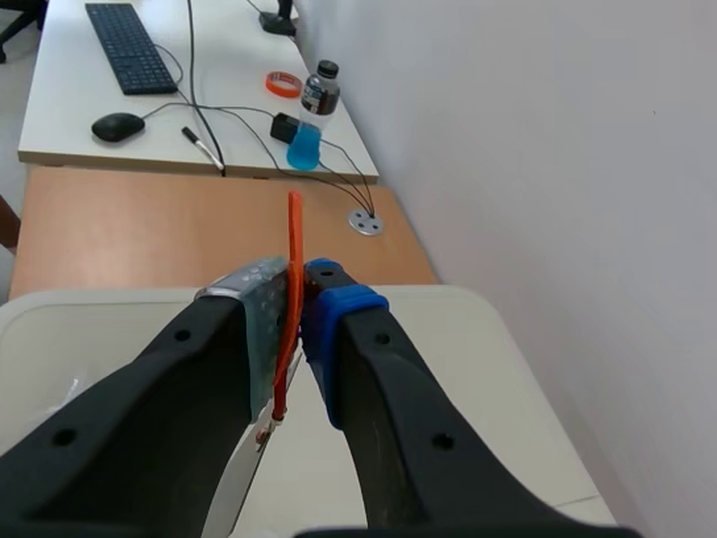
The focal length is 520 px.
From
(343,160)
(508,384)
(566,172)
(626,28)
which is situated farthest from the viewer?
(343,160)

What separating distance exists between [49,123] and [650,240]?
3.214 ft

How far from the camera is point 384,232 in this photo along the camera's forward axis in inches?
39.95

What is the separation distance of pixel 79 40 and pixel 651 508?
1.353 meters

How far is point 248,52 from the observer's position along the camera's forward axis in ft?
4.329

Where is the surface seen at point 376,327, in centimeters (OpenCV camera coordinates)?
(0.3, 1.1, 9.6)

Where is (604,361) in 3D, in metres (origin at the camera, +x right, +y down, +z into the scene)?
(0.316, 0.120, 0.666)

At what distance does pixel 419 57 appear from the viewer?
1015 mm

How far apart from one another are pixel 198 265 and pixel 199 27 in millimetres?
824

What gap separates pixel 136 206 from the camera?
33.79 inches

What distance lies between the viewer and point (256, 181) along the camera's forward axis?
100.3 centimetres

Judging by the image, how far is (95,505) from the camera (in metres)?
0.060

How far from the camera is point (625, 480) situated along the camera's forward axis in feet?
2.105

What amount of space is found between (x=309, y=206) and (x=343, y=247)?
0.116 m

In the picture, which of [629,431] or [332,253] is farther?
[332,253]

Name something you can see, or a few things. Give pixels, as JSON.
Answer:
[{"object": "thin orange handle", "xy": [295, 231]}]

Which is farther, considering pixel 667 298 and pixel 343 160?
pixel 343 160

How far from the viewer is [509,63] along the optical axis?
79.8 centimetres
